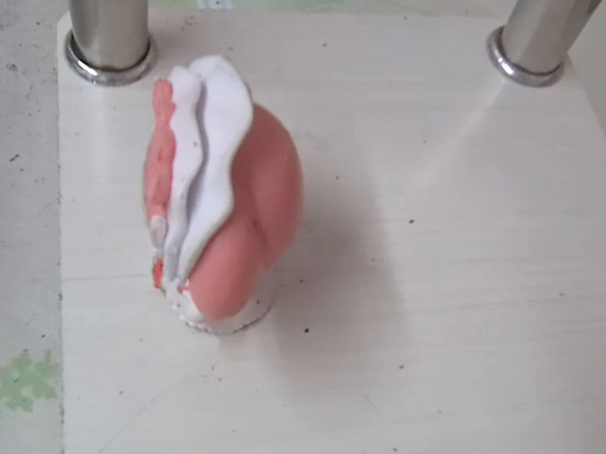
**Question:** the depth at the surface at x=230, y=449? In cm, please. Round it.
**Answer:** The surface at x=230, y=449 sits about 15 cm away.

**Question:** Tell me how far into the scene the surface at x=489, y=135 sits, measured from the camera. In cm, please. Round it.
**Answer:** Around 23 cm.

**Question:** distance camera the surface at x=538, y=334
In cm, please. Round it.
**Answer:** Roughly 19 cm.

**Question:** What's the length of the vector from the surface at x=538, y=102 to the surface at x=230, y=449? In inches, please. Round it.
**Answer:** That's roughly 7 in.

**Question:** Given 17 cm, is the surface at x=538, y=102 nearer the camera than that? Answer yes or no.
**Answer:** no

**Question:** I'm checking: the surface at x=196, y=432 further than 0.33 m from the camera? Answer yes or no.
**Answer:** no

